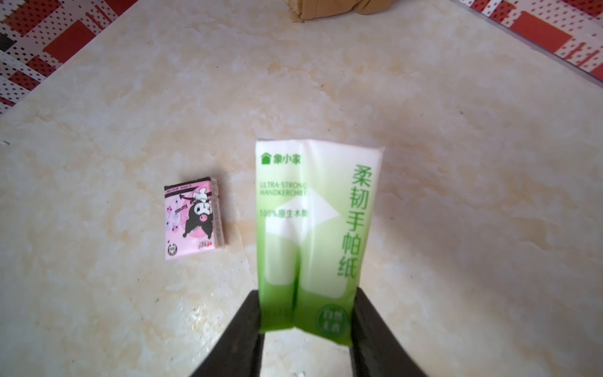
- When the green pack is pulled away from the black cartoon character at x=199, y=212, which side of the green pack goes last, right or left?
- Left.
- Scanning the picture left to right like English text, which would you reach first, the green pack or the black cartoon character?
- The black cartoon character.
- In a depth image where larger numbers mean farther from the camera, which would have the smaller value, the green pack or the black cartoon character?
- The green pack.
